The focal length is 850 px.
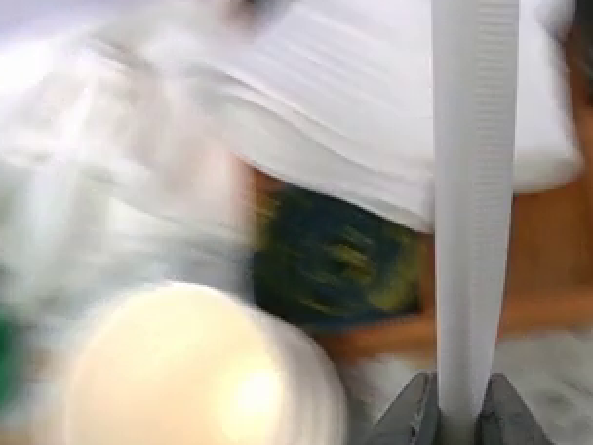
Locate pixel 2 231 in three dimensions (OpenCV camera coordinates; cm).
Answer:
(-15.7, 0.6, 50.5)

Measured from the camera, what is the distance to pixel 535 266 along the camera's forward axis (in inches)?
16.54

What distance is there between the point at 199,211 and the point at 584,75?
8.57 inches

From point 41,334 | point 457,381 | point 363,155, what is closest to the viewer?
point 457,381

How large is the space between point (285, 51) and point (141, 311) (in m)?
0.140

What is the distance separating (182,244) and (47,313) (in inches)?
3.59

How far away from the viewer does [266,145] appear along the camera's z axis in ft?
1.387

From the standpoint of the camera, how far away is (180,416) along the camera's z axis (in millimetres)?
303

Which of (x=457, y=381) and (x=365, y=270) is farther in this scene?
(x=365, y=270)

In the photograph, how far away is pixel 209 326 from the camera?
30.8cm

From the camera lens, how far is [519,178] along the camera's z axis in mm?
367

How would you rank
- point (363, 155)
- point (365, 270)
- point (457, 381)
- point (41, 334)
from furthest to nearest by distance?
point (41, 334) → point (365, 270) → point (363, 155) → point (457, 381)

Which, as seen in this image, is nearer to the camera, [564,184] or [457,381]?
[457,381]

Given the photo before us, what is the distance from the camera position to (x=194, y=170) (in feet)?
1.570

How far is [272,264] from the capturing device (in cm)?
41.6

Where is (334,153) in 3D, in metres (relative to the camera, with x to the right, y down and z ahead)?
(0.019, -0.031, 0.392)

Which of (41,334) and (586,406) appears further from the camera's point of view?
(41,334)

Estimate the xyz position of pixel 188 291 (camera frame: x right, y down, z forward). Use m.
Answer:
(-0.037, 0.025, 0.312)

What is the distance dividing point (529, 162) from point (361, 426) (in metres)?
0.153

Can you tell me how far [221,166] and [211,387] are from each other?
19.9 cm

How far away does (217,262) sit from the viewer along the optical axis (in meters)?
0.497

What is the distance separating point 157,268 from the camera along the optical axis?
51.0cm

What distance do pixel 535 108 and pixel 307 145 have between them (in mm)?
107
